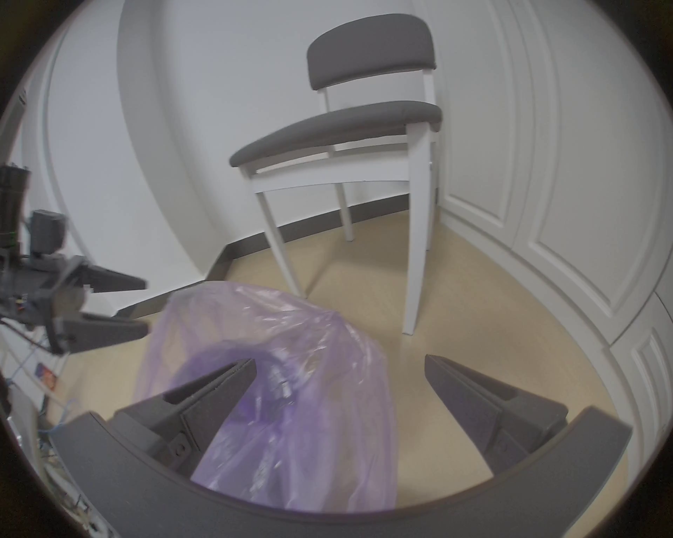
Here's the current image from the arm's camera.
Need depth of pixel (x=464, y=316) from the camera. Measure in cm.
39.9

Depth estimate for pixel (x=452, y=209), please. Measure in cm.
65.6

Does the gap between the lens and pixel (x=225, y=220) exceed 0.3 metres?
Yes

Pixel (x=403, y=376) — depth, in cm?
33.4

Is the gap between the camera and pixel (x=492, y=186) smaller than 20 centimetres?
No

